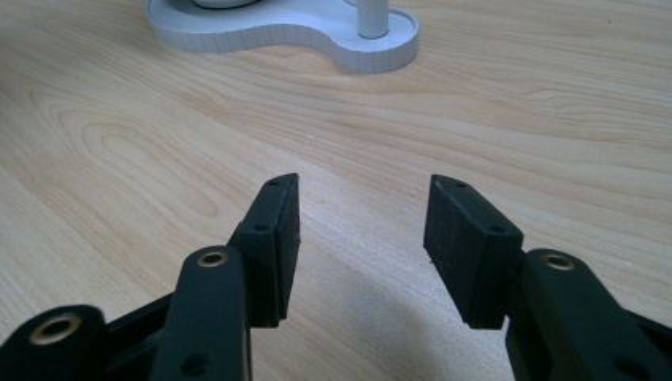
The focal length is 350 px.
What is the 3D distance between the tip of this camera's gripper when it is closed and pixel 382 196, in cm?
4.7

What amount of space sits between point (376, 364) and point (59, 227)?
0.159 metres

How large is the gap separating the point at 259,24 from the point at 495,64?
6.38 inches

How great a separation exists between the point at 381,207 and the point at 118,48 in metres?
0.261

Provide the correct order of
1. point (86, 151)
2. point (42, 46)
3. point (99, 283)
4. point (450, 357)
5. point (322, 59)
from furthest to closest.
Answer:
point (42, 46) → point (322, 59) → point (86, 151) → point (99, 283) → point (450, 357)

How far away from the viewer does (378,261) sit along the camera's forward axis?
0.452ft

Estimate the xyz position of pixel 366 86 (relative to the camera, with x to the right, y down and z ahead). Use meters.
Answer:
(0.019, -0.063, 0.210)

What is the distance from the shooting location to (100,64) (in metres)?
0.263

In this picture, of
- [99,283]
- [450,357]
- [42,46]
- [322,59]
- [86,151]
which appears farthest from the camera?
[42,46]

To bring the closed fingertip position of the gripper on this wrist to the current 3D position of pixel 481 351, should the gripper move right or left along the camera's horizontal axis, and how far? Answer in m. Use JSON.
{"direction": "right", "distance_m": 0.039}

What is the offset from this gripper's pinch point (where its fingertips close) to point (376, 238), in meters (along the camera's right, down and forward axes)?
(0.008, 0.014, 0.032)

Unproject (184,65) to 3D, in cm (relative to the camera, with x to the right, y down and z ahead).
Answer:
(-10.9, -9.0, 24.8)

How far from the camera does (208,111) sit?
0.210 metres

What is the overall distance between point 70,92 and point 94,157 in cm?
8.5

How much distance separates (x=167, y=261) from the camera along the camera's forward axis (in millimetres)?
147

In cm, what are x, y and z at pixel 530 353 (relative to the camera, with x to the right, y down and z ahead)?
(3.7, 3.1, 6.4)

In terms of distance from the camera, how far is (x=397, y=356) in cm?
11.5

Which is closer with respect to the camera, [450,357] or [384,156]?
[450,357]

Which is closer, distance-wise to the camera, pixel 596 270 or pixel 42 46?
pixel 596 270

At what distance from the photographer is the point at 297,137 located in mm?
188

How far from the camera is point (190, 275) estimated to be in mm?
64

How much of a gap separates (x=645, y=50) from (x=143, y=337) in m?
0.288

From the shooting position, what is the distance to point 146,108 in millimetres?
219

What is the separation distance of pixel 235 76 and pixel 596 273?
0.729ft

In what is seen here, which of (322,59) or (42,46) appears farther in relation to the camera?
(42,46)

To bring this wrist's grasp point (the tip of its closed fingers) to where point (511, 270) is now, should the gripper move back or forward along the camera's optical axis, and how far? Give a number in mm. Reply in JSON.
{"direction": "back", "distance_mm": 39}

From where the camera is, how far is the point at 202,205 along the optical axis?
0.164 m
